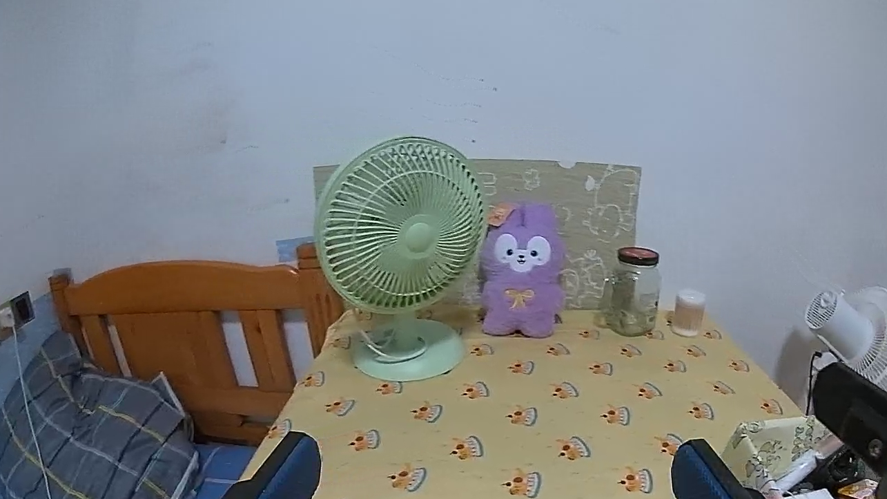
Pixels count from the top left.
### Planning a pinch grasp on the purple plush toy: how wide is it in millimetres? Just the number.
128

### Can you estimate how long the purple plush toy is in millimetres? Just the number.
222

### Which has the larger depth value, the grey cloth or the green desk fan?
grey cloth

